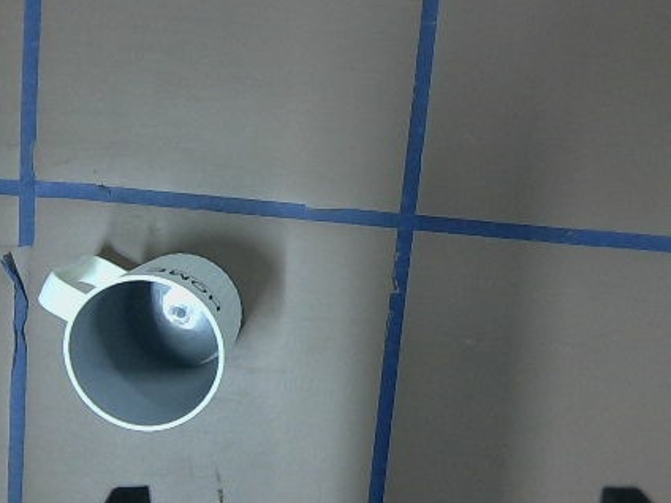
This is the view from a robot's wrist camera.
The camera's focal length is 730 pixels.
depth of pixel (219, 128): 45.4 cm
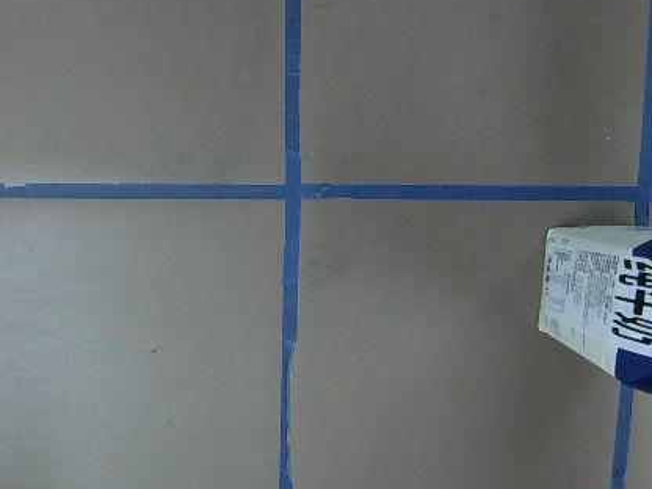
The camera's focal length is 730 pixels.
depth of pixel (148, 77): 46.9 cm
